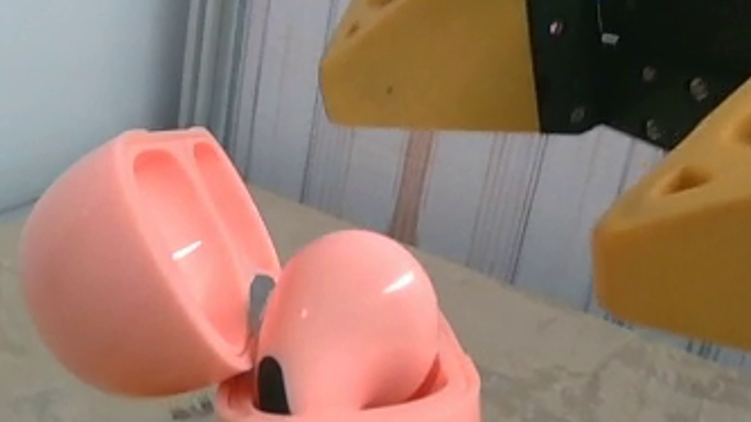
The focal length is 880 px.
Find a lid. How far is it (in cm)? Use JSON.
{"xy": [145, 247], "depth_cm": 6.2}
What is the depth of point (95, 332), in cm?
6.7
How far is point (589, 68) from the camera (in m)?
0.231
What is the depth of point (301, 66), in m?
0.903
